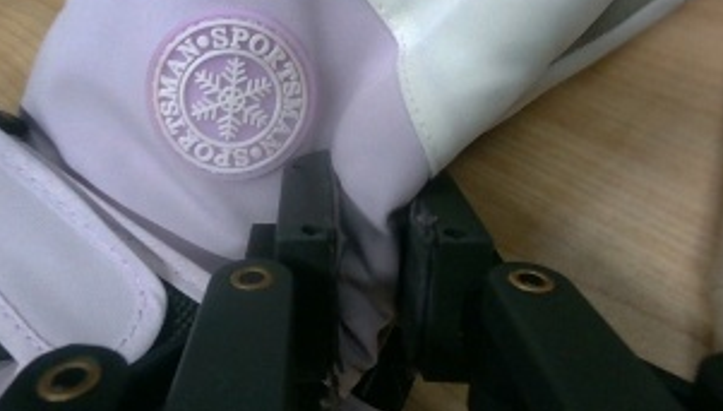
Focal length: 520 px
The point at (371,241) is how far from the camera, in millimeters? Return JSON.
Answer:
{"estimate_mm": 93}
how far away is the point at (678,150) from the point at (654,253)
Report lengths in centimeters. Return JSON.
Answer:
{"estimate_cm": 2.5}
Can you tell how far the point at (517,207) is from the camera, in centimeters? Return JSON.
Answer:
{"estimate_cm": 12.8}
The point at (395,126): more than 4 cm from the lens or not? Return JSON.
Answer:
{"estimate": true}
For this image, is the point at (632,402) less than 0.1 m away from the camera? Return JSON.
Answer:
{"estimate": true}
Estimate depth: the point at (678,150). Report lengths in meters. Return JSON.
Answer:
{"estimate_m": 0.124}
